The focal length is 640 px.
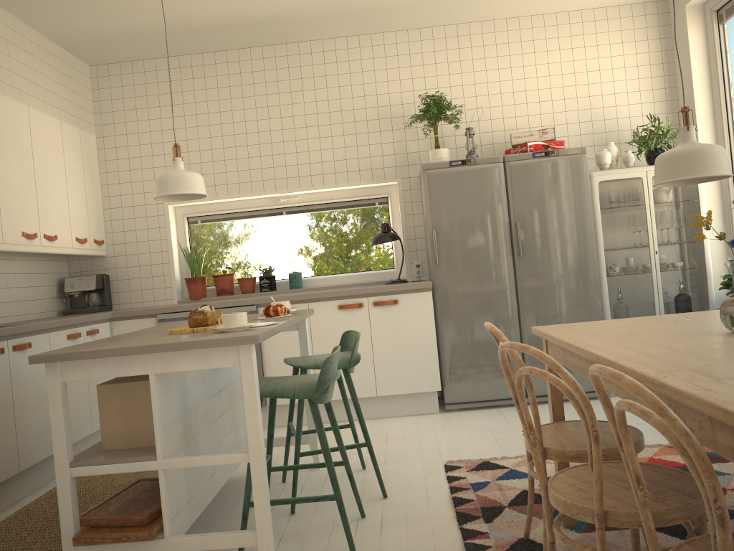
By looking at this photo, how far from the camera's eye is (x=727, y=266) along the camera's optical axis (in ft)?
13.7

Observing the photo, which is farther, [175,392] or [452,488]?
[452,488]

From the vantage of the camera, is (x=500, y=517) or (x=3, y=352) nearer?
(x=500, y=517)

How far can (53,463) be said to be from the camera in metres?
3.74

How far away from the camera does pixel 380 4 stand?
14.7 feet

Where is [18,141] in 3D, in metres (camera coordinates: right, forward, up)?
(-2.19, 4.00, 0.81)

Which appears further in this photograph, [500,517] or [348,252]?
[348,252]

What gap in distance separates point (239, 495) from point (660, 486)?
2.13 meters

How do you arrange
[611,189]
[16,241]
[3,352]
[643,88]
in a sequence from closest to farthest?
[3,352] < [16,241] < [611,189] < [643,88]

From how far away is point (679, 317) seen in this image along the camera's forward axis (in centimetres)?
235

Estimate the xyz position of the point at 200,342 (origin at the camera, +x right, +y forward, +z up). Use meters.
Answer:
(-0.56, 2.13, -0.24)

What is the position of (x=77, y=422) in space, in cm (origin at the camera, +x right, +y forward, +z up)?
(-180, 395, -94)

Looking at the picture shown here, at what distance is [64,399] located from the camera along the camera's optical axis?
2.21m

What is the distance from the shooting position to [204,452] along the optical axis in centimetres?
265

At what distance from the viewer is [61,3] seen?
13.1 feet

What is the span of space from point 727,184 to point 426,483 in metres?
3.20

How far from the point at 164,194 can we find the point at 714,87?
402 centimetres

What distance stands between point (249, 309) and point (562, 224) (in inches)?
88.7

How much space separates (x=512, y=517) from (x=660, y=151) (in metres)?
3.13

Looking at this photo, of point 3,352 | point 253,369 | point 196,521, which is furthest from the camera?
point 3,352

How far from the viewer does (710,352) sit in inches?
61.4

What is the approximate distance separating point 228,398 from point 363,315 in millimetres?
1545

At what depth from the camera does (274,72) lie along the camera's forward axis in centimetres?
503
